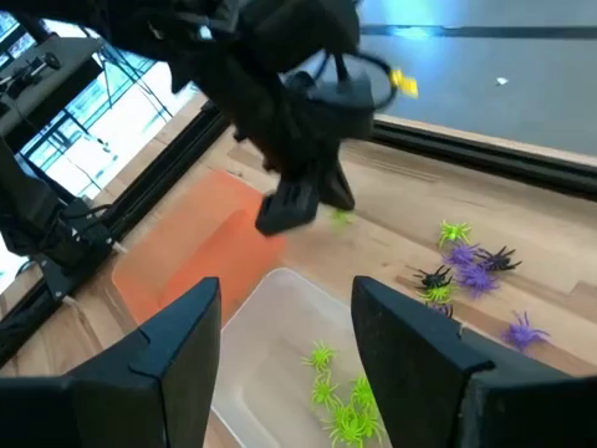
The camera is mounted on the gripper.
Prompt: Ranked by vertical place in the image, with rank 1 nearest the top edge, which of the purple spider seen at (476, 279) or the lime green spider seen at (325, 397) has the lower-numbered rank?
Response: the purple spider

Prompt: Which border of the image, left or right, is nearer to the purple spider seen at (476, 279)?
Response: right

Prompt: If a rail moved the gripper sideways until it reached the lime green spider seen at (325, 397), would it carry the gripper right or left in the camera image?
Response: right

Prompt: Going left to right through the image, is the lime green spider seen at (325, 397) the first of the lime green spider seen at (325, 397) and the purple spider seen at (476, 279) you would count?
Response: yes

